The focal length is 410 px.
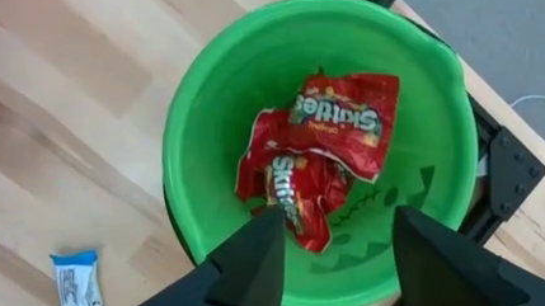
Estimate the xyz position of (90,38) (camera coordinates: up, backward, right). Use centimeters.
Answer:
(8.8, -33.1, -13.8)

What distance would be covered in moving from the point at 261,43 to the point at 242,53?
0.01m

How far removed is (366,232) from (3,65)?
29.5 cm

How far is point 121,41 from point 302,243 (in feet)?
0.68

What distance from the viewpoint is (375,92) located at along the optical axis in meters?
0.26

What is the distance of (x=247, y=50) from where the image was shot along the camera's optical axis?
0.23 m

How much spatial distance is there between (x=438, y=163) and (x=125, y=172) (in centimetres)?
23.8

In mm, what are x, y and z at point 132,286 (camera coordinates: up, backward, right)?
(-109, -348, -113)

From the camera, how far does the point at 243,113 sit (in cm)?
29.7

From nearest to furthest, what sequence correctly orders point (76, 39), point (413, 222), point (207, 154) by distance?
point (413, 222)
point (207, 154)
point (76, 39)

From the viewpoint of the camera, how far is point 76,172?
33.8 centimetres

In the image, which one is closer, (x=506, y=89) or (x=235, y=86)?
(x=235, y=86)

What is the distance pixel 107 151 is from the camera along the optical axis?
1.109ft

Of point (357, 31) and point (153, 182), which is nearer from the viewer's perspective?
point (357, 31)

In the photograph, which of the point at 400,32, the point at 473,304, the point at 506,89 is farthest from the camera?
the point at 506,89

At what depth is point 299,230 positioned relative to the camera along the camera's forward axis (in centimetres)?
27.3

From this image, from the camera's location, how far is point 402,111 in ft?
0.88

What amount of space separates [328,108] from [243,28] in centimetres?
8.1

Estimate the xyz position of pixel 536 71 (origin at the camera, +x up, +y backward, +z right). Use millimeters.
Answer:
(255, -1218, 824)

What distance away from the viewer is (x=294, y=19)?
8.43 inches

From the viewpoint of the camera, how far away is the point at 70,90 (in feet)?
1.09

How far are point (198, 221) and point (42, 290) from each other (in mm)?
207

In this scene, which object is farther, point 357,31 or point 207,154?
point 207,154
